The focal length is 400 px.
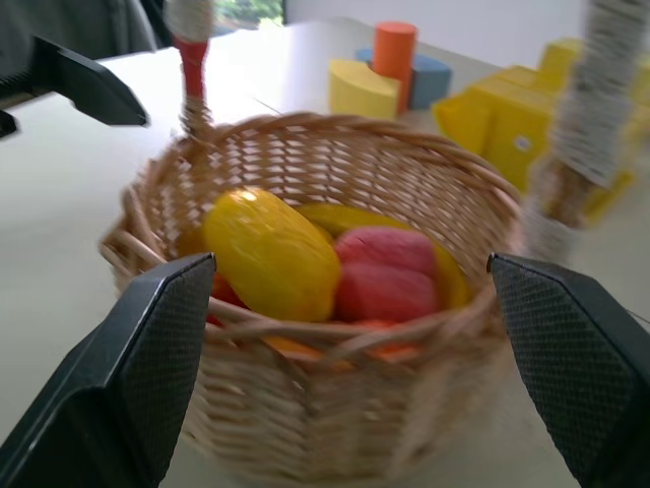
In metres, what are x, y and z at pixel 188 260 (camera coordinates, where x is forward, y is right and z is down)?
(0.092, -0.030, 0.004)

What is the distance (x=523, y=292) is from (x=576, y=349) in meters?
0.020

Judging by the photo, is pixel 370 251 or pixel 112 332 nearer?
pixel 112 332

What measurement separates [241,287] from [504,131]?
28.4 cm

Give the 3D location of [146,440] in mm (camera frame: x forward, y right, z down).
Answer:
(63, -27, 31)

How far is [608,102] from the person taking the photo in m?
0.104

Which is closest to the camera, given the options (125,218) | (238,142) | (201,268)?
(201,268)

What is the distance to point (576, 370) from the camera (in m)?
0.069

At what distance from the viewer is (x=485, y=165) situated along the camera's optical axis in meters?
0.219

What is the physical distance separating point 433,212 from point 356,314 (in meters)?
0.089

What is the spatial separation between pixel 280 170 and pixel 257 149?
0.92 inches

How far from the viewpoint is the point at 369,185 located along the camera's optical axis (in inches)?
11.05

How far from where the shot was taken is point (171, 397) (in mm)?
72

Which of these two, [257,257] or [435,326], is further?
[257,257]

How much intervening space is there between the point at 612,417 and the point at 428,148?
0.652 ft

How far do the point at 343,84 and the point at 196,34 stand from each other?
0.281m

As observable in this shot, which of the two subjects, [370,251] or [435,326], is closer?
[435,326]

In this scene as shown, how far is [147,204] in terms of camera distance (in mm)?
194

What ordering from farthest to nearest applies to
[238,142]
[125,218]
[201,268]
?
[238,142], [125,218], [201,268]

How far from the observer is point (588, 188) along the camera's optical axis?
0.378 ft

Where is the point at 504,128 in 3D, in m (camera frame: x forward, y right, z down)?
(0.352, 0.163, -0.102)

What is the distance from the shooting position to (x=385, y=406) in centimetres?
13.1

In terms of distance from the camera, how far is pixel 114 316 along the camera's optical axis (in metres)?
0.066
